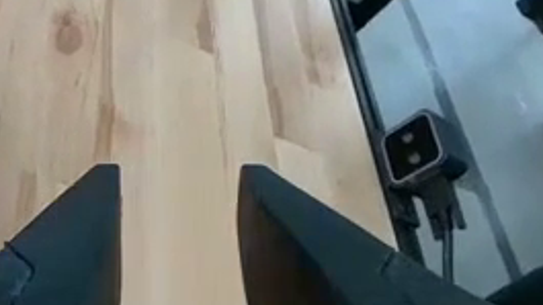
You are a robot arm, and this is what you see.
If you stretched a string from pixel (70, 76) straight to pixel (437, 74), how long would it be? 254.9cm.
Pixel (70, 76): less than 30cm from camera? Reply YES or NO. NO.
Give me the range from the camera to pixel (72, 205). 8.6cm.
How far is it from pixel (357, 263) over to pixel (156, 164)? 32.3cm.
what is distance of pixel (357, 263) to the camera 7.6cm.
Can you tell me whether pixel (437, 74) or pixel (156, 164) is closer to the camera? Pixel (156, 164).
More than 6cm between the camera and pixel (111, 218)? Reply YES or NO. YES.
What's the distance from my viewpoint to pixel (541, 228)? 257.8cm.
